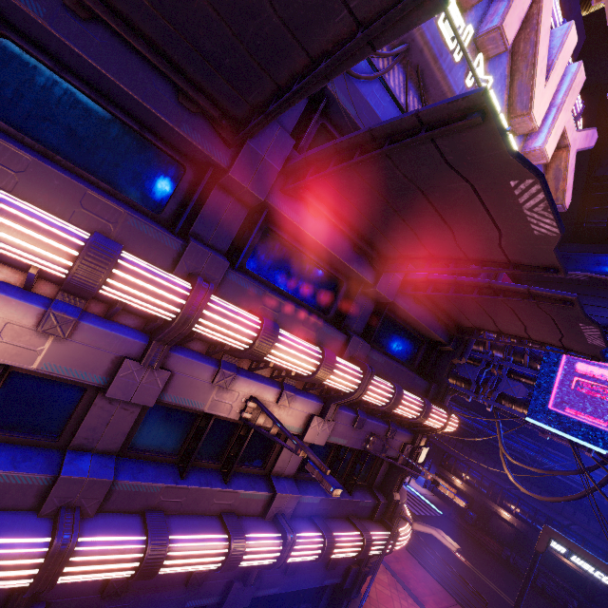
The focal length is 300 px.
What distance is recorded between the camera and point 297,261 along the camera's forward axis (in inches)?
320

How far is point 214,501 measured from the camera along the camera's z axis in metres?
7.25

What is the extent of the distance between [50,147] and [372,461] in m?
12.9

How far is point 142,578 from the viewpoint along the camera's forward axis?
18.5 feet

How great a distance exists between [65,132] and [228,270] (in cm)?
351

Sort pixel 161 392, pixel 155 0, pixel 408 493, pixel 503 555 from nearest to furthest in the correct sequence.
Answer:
pixel 155 0 < pixel 161 392 < pixel 503 555 < pixel 408 493

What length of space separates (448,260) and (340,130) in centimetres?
428

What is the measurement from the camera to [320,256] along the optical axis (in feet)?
26.8

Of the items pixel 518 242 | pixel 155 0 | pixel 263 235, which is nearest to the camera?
pixel 155 0

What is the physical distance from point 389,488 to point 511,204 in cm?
1092

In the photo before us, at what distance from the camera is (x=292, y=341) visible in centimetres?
664

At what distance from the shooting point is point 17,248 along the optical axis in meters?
3.97

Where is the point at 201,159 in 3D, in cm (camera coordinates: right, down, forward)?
(-199, -282, 593)

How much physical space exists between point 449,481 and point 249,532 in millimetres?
36624

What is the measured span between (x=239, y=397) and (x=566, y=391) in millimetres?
14375

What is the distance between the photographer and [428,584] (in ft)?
57.8

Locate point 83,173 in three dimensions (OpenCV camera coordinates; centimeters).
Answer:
(-379, -224, 521)

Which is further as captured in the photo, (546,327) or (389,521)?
(389,521)

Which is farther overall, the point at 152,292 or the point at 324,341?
the point at 324,341

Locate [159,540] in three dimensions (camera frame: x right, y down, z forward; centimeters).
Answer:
(-279, 455, 586)

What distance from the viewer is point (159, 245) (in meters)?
5.58

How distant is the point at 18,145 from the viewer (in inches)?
175
